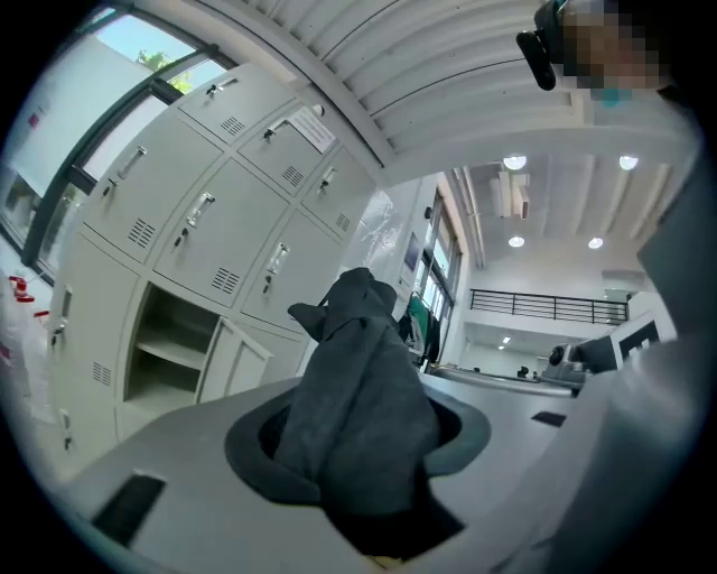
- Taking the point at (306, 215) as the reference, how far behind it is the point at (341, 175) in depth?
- roughly 3.7 inches
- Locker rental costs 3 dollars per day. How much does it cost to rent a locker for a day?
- 3 dollars
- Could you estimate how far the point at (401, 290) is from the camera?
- roughly 76.0 inches
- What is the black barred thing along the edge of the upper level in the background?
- A railing
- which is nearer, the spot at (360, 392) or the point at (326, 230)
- the spot at (360, 392)
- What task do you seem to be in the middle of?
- Possibly putting something in a locker
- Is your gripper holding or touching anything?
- A dark, fabric-like object appears at the gripper, but it's unclear whether it is being held or is part of the gripper.
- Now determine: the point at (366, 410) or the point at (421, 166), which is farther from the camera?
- the point at (421, 166)
